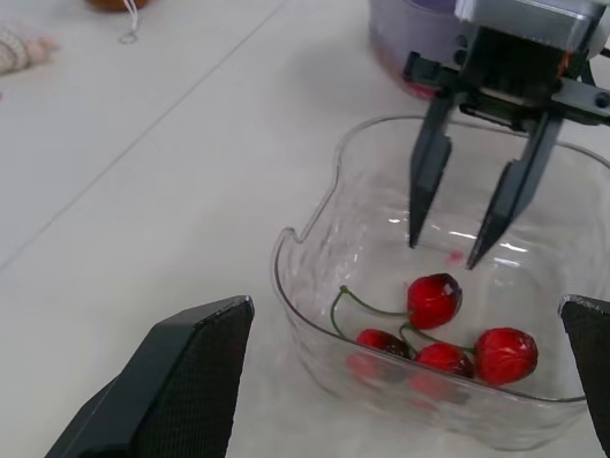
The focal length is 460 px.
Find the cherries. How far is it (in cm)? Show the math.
Pixel: (435, 299)
Edge pixels: (407, 301), (460, 301)
Size in pixels = 460 − 407 = 53 px
True size ≈ 2.8 cm
Depth = focal length × true size / size in pixels = 460 × 2.8 / 53 = 24.3 cm
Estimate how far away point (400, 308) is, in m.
0.264
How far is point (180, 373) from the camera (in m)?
0.064
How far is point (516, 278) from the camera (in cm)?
28.1
